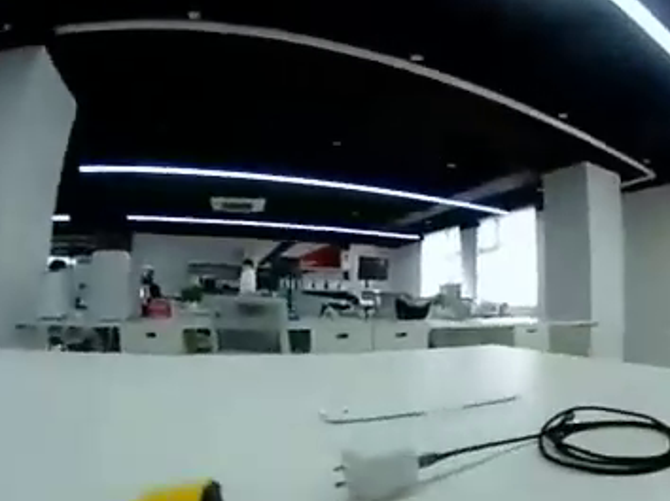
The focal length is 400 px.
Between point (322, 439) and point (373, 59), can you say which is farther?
point (373, 59)

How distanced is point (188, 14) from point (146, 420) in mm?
2647

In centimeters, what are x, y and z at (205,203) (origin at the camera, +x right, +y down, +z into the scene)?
(-209.1, -77.4, 611.2)

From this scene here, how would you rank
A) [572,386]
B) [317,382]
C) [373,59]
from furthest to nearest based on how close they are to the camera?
1. [373,59]
2. [317,382]
3. [572,386]

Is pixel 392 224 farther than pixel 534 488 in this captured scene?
Yes

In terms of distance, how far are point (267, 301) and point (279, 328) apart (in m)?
0.150

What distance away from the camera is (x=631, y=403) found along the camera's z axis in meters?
0.406

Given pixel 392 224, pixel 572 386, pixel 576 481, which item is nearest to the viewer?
pixel 576 481

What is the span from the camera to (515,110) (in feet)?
11.176

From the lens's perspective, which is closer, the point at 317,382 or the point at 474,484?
the point at 474,484

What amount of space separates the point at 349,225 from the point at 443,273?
5.406 ft

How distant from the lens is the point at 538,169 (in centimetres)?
454.6

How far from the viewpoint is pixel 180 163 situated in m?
4.799

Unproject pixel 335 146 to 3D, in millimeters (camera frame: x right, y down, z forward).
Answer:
(-30, -1190, 4508)

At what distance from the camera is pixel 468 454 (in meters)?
0.315

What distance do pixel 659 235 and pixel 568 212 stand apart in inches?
57.02

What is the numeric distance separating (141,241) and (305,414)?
23.110ft

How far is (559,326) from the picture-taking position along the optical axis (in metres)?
3.400

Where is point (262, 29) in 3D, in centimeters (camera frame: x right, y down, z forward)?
(-61.1, -154.7, 249.3)

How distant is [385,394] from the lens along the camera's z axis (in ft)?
1.938

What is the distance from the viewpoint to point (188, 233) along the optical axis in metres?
6.645

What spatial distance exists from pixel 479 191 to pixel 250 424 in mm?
5581

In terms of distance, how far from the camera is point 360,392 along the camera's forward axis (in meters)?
0.600
